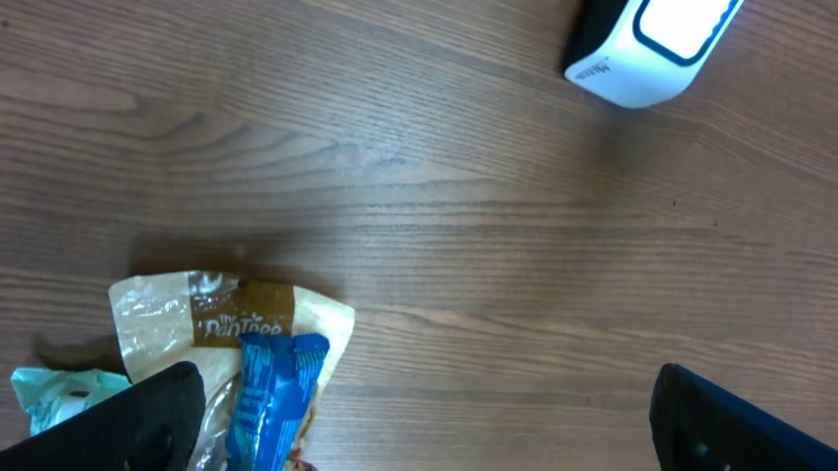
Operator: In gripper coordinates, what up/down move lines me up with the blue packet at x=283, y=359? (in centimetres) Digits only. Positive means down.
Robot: 11.3
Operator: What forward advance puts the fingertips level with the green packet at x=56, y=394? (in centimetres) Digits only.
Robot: 11.8
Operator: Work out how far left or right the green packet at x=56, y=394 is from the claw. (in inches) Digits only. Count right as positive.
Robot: -8.8
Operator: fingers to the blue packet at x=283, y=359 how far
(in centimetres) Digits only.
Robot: 19.4
